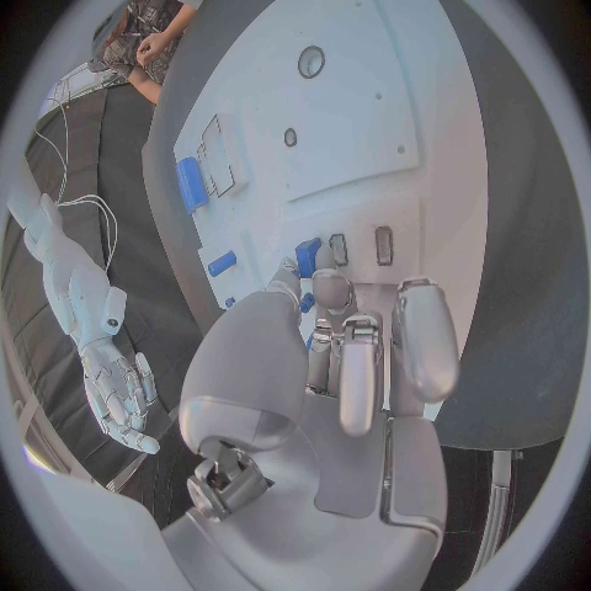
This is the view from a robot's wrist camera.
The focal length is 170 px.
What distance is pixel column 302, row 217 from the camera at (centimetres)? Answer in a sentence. Measured from the camera, pixel column 302, row 217 is 14.4 cm away.
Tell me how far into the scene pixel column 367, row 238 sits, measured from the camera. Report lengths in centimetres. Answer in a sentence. Judging by eye, pixel column 367, row 238 is 11.5 cm from the camera.
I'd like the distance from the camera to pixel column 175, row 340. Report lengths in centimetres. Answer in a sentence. The camera is separated from pixel column 175, row 340 by 92.8 cm.
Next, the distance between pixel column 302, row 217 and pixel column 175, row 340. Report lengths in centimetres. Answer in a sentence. distance from pixel column 302, row 217 to pixel column 175, row 340 is roughly 117.1 cm
